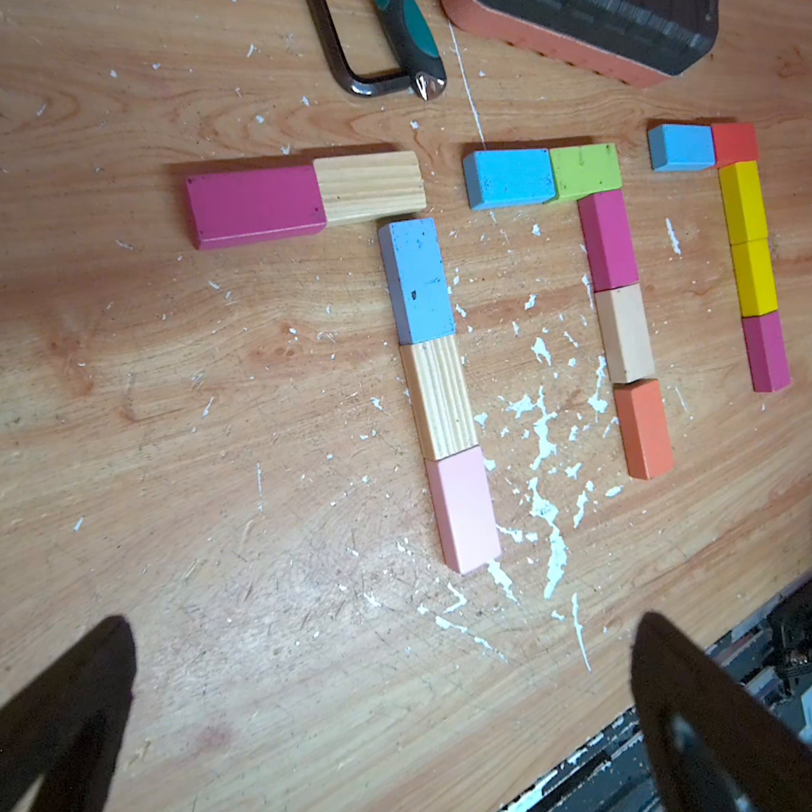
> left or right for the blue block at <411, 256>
right
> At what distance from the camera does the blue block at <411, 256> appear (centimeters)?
26.1cm
